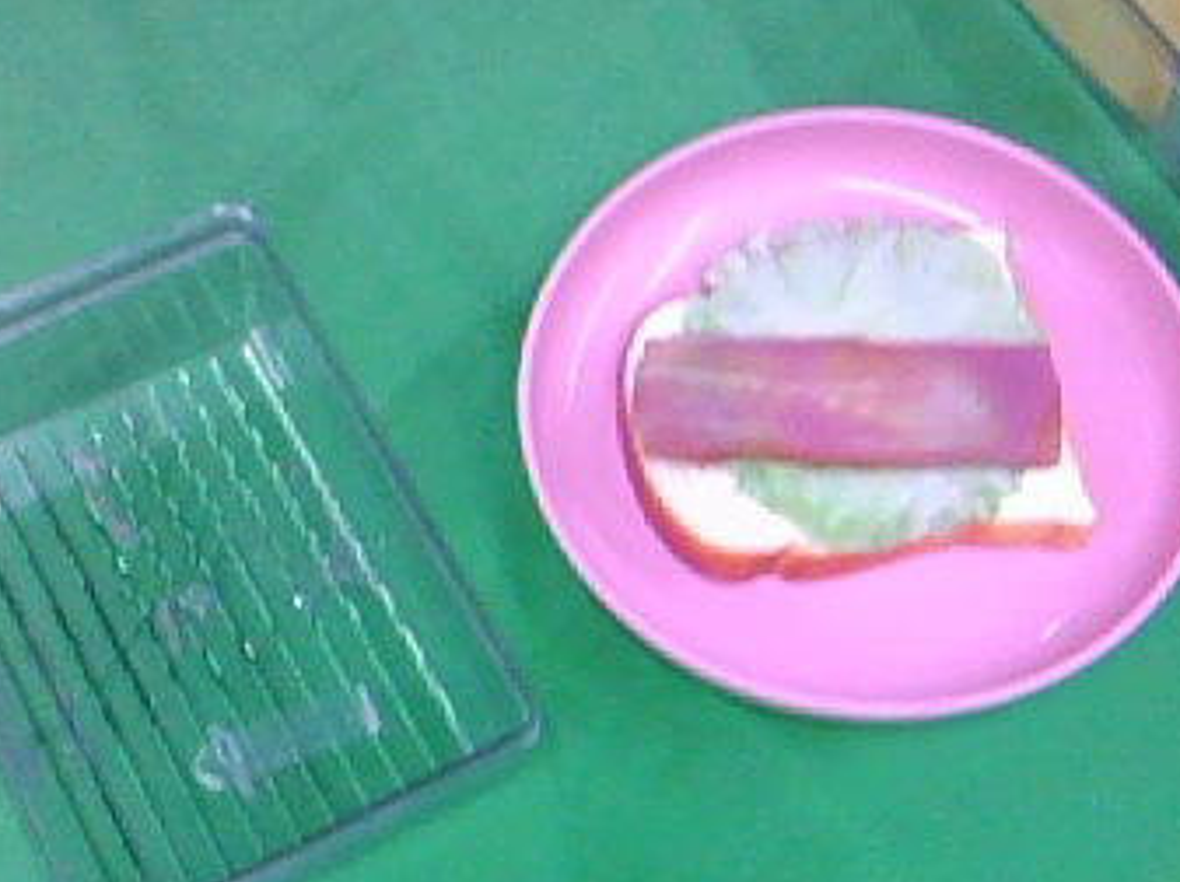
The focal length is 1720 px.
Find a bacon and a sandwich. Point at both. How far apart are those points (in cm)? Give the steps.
Bacon: at (709, 397), depth ≈ 52.1 cm
Sandwich: at (842, 411), depth ≈ 51.8 cm
Gap across the image ≈ 4.0 cm
Depth gap = 52.1 - 51.8 = 0.3 cm
Total distance = √(gap across the image² + depth gap²) = √(4.0² + 0.3²) = 4.0 cm
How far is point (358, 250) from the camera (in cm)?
57.1
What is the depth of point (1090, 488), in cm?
53.3
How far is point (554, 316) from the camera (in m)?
0.53
